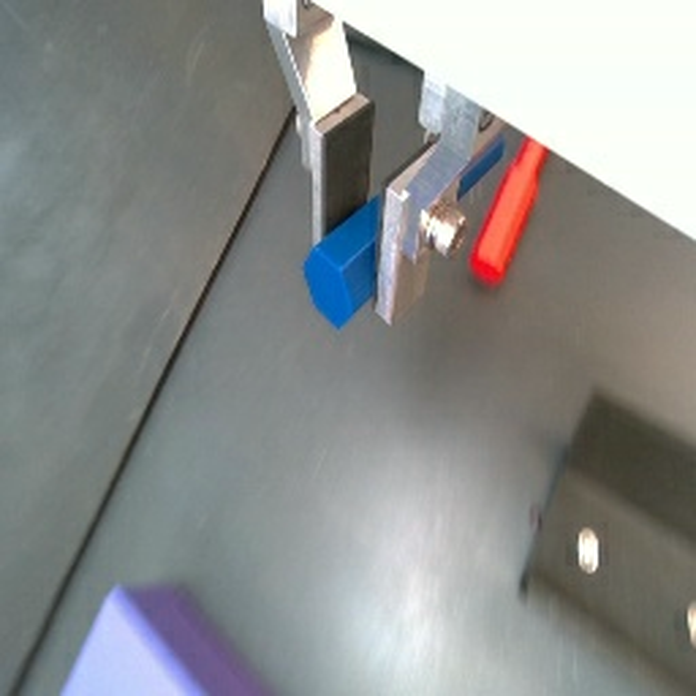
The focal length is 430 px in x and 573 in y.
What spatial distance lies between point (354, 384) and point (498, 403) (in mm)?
94

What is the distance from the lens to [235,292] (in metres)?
0.345

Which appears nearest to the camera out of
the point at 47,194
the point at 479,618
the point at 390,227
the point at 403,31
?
the point at 403,31

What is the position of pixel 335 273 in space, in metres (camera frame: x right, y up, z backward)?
(-0.001, 0.018, -0.133)

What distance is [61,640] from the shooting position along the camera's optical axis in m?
0.315

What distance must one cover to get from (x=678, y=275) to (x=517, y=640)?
7.27 inches

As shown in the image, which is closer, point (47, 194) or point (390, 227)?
point (390, 227)

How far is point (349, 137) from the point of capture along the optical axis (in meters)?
0.133

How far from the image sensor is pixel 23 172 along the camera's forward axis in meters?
0.287

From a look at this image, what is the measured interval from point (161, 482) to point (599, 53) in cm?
33.1

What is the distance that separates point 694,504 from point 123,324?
363 mm

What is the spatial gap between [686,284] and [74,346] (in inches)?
15.88

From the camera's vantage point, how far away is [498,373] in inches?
10.52

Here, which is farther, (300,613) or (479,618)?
(300,613)

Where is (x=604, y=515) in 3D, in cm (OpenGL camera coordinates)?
(14.2, -6.6, -22.6)

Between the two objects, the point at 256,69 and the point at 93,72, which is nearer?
the point at 93,72

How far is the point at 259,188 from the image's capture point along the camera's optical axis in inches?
14.31

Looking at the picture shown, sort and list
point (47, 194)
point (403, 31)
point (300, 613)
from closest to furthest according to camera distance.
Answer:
1. point (403, 31)
2. point (300, 613)
3. point (47, 194)

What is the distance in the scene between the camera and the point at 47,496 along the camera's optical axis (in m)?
0.310

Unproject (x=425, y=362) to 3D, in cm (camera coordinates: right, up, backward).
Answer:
(5.7, -0.6, -28.3)

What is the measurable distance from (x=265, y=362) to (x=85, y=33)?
8.41 inches

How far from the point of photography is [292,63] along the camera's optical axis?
4.64 inches

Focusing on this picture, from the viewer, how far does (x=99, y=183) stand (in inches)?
12.09
